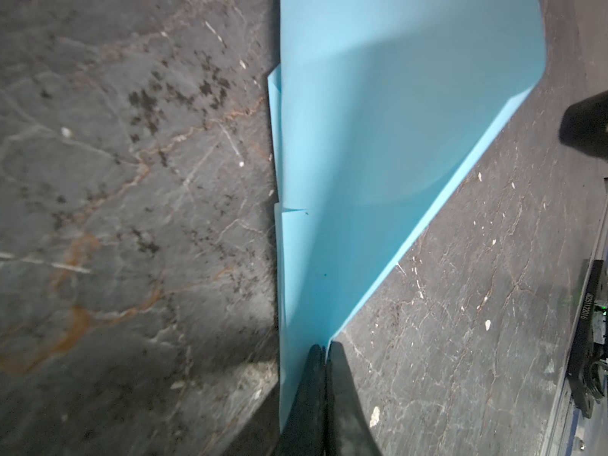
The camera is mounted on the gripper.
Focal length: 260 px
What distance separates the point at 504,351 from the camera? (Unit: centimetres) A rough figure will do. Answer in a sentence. The distance from the camera to the point at 504,351 is 18 cm.
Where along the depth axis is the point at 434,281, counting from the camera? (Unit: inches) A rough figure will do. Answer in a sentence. The depth of the point at 434,281 is 6 in.
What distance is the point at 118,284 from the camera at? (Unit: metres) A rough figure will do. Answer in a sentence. From the lens, the point at 118,284 is about 0.07 m away.
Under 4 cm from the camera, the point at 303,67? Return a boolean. false
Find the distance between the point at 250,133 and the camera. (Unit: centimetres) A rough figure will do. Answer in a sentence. From the viewpoint of this photo, the point at 250,133 is 9 cm away.
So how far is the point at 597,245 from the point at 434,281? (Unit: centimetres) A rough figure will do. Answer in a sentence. The straight-line distance between the point at 597,245 and the point at 434,281 is 43 cm.
